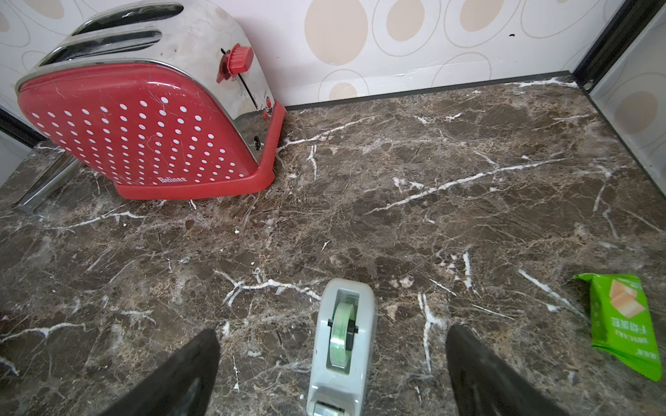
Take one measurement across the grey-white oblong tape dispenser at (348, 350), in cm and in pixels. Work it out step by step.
Real span ≈ 5.4 cm
Endpoints: (314, 346), (372, 353)
Span in pixels = √((372 − 314)² + (353 − 346)²) = 58 px
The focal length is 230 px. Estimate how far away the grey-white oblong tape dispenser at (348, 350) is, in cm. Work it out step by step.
Distance from the camera = focal length × real span ÷ span in pixels = 230 × 5.4 ÷ 58 = 21.4 cm
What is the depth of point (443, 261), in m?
0.279
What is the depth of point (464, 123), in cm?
37.4
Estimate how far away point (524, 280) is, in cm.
25.6
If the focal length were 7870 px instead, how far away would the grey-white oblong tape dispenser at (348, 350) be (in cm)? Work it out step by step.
Distance from the camera = focal length × real span ÷ span in pixels = 7870 × 5.4 ÷ 58 = 732.7 cm
